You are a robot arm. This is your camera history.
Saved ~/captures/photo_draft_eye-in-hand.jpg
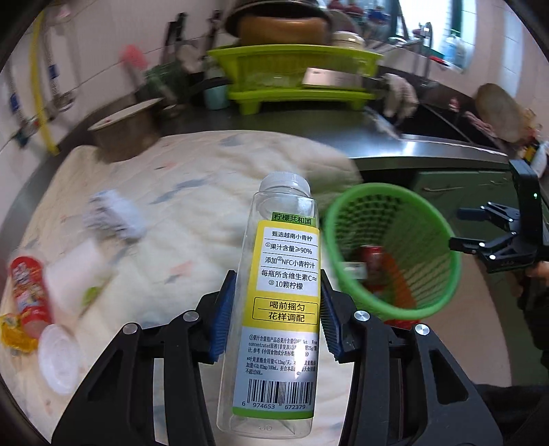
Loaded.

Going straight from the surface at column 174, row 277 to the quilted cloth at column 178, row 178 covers 17.2 cm.
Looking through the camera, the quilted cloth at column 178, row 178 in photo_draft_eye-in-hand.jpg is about 31.9 cm away.
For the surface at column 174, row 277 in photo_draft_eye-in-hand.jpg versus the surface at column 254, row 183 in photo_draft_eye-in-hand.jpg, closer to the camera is the surface at column 174, row 277 in photo_draft_eye-in-hand.jpg.
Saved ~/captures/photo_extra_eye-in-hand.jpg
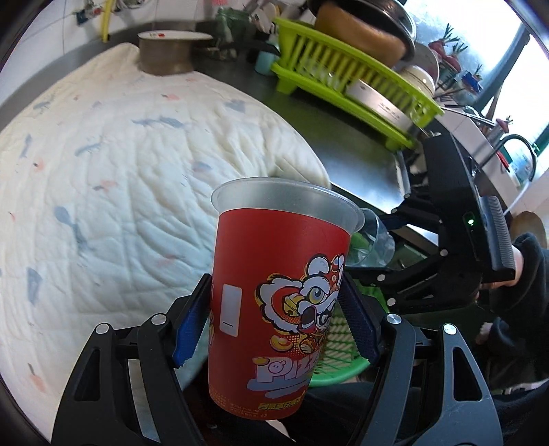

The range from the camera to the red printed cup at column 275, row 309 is 7.9 cm.
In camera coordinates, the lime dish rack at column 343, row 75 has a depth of 34.5 cm.
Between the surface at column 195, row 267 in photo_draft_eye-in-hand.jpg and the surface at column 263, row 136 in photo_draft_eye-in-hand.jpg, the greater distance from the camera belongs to the surface at column 263, row 136 in photo_draft_eye-in-hand.jpg.
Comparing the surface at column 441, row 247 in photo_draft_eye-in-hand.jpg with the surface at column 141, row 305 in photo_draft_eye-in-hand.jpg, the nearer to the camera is the surface at column 141, row 305 in photo_draft_eye-in-hand.jpg.
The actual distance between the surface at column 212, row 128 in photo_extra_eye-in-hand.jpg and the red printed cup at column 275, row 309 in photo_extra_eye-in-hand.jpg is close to 27.6 cm.
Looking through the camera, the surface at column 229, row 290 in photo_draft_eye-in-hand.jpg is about 9.6 cm away.
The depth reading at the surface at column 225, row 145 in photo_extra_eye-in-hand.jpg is 26.4 cm.
